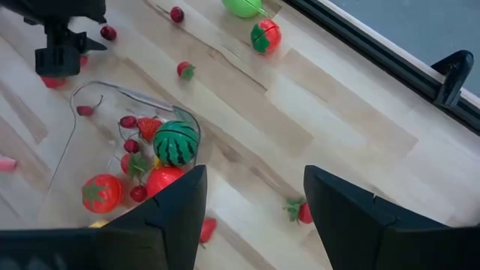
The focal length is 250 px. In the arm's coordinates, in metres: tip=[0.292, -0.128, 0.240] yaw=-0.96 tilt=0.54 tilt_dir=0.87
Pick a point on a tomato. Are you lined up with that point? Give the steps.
Tomato: pixel (102, 187)
Going straight down, the gripper lands at: (272, 174)
Offset right in the image ≈ -0.225 m
Offset up in the image ≈ -0.018 m
Image right, in the arm's axes = (cos(yaw), sin(yaw)) = (cos(-0.96), sin(-0.96)) = (0.574, -0.819)
Image up, in the arm's axes = (-sin(yaw), cos(yaw)) = (0.819, 0.574)
Move = offset right × image right + offset up × image up = -0.225 × (0.574, -0.819) + (-0.018) × (0.819, 0.574) = (-0.144, 0.174) m
New position = tip + move = (0.292, -0.128) + (-0.144, 0.174) = (0.148, 0.046) m
Length of the move = √((-0.144)² + 0.174²) = 0.226 m
Lined up (within 0.02 m)? 0.226 ≥ 0.02, so no
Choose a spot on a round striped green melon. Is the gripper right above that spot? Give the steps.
Round striped green melon: pixel (175, 139)
Going straight down, the gripper lands at: (272, 174)
Offset right in the image ≈ -0.119 m
Offset up in the image ≈ 0.043 m
Image right, in the arm's axes = (cos(yaw), sin(yaw)) = (cos(-0.96), sin(-0.96)) = (0.574, -0.819)
Image up, in the arm's axes = (-sin(yaw), cos(yaw)) = (0.819, 0.574)
Move = offset right × image right + offset up × image up = -0.119 × (0.574, -0.819) + 0.043 × (0.819, 0.574) = (-0.033, 0.122) m
New position = tip + move = (0.292, -0.128) + (-0.033, 0.122) = (0.259, -0.006) m
Length of the move = √((-0.033)² + 0.122²) = 0.126 m
Lined up (within 0.02 m)? 0.126 ≥ 0.02, so no
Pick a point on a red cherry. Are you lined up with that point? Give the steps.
Red cherry: pixel (107, 32)
Going straight down, the gripper lands at: (272, 174)
Offset right in the image ≈ -0.260 m
Offset up in the image ≈ 0.228 m
Image right, in the arm's axes = (cos(yaw), sin(yaw)) = (cos(-0.96), sin(-0.96)) = (0.574, -0.819)
Image up, in the arm's axes = (-sin(yaw), cos(yaw)) = (0.819, 0.574)
Move = offset right × image right + offset up × image up = -0.260 × (0.574, -0.819) + 0.228 × (0.819, 0.574) = (0.037, 0.344) m
New position = tip + move = (0.292, -0.128) + (0.037, 0.344) = (0.329, 0.216) m
Length of the move = √(0.037² + 0.344²) = 0.346 m
Lined up (within 0.02 m)? 0.346 ≥ 0.02, so no
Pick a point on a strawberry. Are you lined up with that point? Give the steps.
Strawberry: pixel (148, 124)
Going straight down, the gripper lands at: (272, 174)
Offset right in the image ≈ -0.176 m
Offset up in the image ≈ 0.072 m
Image right, in the arm's axes = (cos(yaw), sin(yaw)) = (cos(-0.96), sin(-0.96)) = (0.574, -0.819)
Image up, in the arm's axes = (-sin(yaw), cos(yaw)) = (0.819, 0.574)
Move = offset right × image right + offset up × image up = -0.176 × (0.574, -0.819) + 0.072 × (0.819, 0.574) = (-0.042, 0.185) m
New position = tip + move = (0.292, -0.128) + (-0.042, 0.185) = (0.250, 0.057) m
Length of the move = √((-0.042)² + 0.185²) = 0.190 m
Lined up (within 0.02 m)? 0.190 ≥ 0.02, so no
